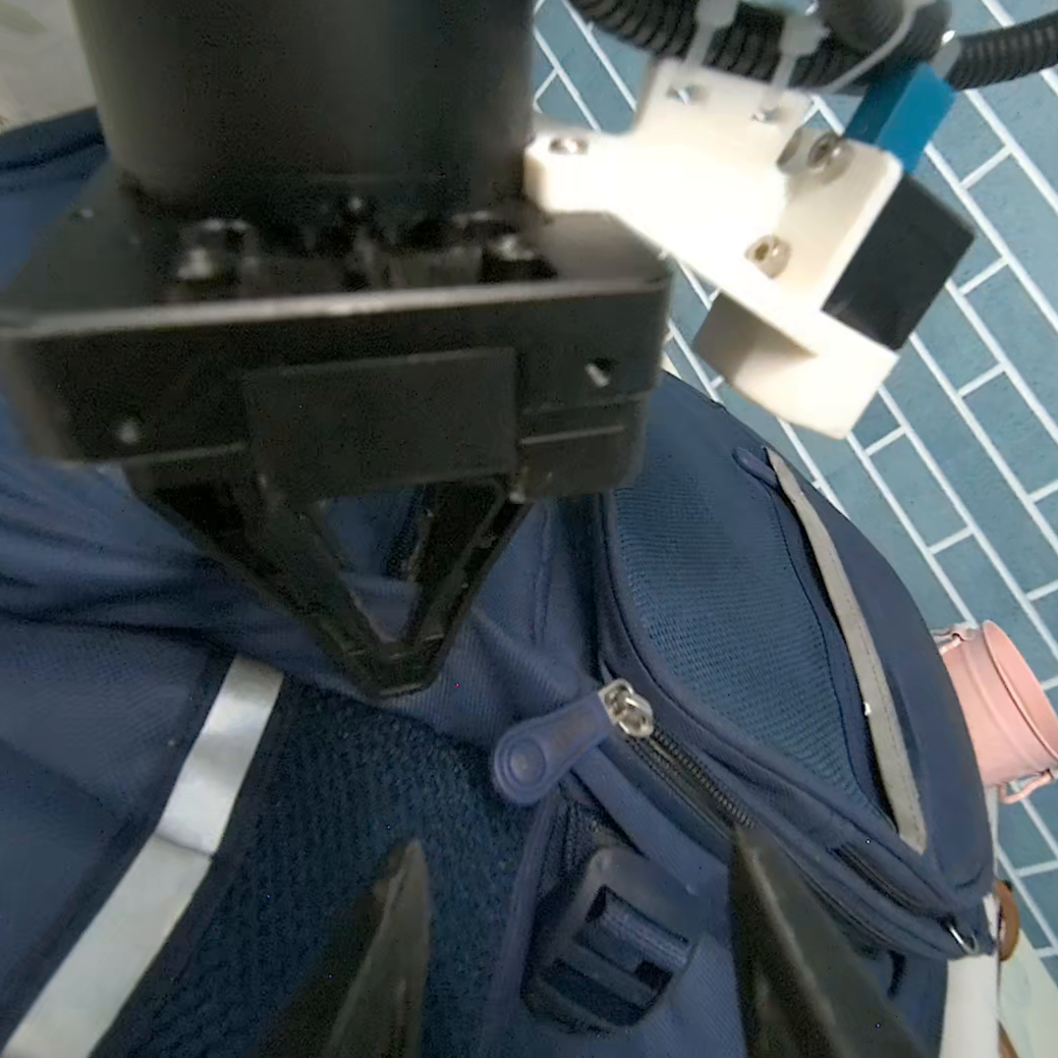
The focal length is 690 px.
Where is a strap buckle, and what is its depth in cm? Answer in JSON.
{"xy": [616, 952], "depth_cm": 14.1}
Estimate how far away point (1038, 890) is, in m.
0.572
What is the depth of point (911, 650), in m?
0.283
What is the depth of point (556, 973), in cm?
13.7
